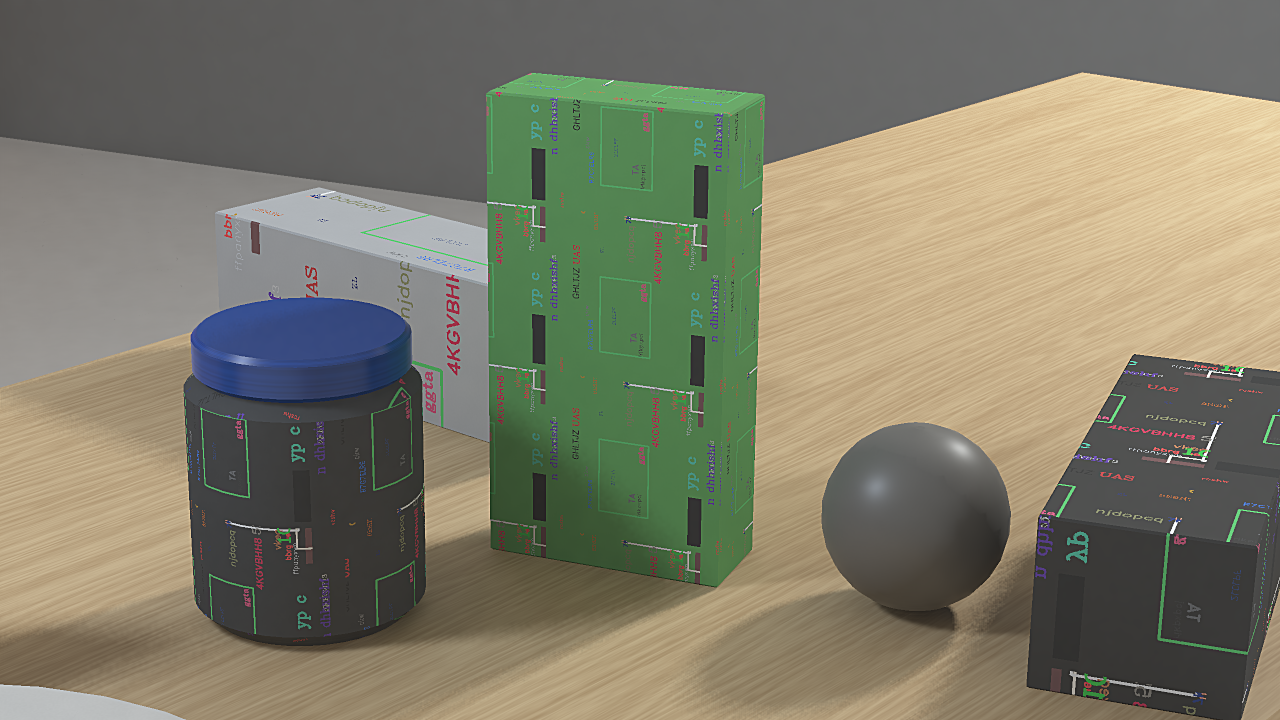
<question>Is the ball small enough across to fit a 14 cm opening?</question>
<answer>yep</answer>
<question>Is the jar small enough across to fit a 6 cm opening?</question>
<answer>nope</answer>
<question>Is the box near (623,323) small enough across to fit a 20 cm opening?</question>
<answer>yep</answer>
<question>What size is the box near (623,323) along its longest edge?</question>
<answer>17.9 cm</answer>
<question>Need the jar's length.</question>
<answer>12.3 cm</answer>
